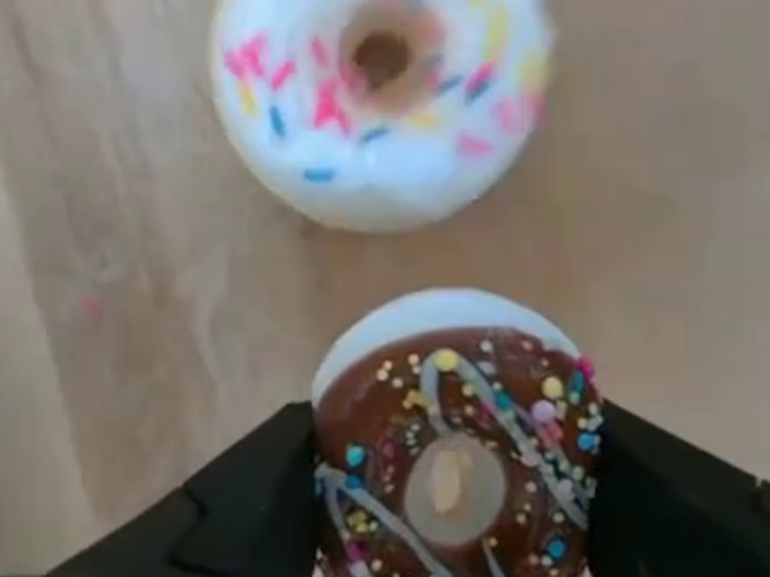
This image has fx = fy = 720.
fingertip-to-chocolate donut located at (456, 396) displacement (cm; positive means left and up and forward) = 0, 1, -2
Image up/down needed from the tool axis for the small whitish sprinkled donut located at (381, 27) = up
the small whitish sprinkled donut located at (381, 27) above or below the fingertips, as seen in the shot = above
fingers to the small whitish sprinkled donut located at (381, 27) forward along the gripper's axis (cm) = 1
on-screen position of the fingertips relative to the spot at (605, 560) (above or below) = above
